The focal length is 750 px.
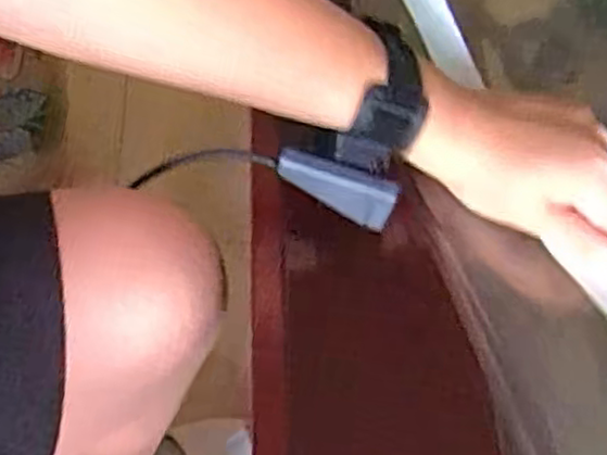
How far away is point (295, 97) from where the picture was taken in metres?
0.356

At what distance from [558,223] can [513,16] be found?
0.830ft

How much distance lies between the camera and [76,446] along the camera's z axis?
1.416ft

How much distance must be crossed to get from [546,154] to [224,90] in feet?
0.573

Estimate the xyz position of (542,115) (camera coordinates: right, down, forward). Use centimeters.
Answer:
(12.8, -6.1, 40.2)

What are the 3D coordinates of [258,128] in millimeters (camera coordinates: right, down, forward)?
(-24, -55, 408)

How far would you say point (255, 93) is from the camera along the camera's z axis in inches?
13.93

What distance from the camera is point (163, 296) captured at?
37.9 cm

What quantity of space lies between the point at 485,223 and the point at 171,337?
0.586 ft

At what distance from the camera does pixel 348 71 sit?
1.171 ft

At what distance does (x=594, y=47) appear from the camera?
588mm

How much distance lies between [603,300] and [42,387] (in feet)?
0.951

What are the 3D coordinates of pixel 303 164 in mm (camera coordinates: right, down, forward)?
(0, -35, 400)

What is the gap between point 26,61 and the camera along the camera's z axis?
68.5 cm

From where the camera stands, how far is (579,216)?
40.1 cm

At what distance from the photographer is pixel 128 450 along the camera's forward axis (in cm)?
50.0
